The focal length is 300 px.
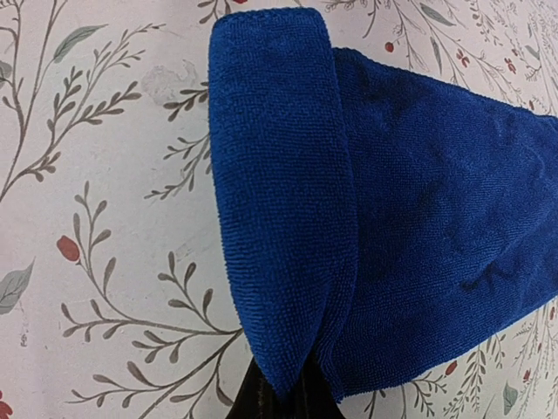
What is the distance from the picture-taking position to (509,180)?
13.6 cm

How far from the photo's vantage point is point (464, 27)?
168 mm

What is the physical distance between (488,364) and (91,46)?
0.878ft

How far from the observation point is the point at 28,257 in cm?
8.2

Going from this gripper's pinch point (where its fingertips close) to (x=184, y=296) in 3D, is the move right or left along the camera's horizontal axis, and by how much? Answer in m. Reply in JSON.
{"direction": "left", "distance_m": 0.035}

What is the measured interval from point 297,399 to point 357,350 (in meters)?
0.046

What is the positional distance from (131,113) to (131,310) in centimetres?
7.2

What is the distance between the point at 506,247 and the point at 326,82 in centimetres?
13.0

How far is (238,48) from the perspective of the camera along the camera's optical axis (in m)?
0.088

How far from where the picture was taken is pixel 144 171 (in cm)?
9.9

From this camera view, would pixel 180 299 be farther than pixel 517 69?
No

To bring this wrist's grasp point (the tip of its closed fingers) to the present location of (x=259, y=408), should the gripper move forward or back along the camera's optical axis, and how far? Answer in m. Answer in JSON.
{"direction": "back", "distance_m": 0.033}

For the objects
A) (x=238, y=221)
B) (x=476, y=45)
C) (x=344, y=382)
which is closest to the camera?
(x=238, y=221)

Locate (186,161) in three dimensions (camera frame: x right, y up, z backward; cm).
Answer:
(-3.4, 1.7, -10.4)

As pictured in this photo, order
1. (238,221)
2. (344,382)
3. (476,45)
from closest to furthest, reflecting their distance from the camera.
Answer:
(238,221), (344,382), (476,45)

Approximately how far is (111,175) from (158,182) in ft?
0.060

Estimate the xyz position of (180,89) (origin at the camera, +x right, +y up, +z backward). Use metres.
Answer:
(-0.040, 0.046, -0.106)

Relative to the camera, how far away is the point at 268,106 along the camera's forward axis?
0.284 feet

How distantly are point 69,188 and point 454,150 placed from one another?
0.558 feet

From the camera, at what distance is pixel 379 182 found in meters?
0.118

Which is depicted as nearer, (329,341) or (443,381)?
(329,341)

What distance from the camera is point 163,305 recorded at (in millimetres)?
95

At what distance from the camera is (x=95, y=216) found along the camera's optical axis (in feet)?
0.302

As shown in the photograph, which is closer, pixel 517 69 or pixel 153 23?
pixel 153 23

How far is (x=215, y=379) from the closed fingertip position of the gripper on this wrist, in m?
0.028

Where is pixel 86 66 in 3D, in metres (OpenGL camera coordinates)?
(-0.081, 0.059, -0.096)

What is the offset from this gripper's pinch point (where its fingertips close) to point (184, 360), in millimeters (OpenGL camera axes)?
(-36, -3, 0)
